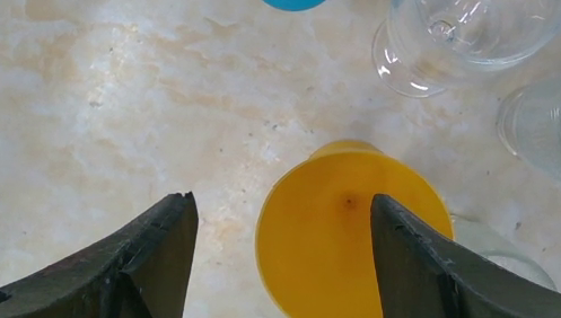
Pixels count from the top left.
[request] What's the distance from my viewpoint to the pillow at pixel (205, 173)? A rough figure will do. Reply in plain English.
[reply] The camera can't see the pillow from here.
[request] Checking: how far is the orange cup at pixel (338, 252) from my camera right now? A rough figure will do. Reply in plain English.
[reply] The orange cup at pixel (338, 252) is at a depth of 21 centimeters.
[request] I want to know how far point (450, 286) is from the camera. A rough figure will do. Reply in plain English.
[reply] The depth of point (450, 286) is 8 centimeters.
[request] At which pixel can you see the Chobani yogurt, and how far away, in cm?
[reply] There isn't a Chobani yogurt in this view.
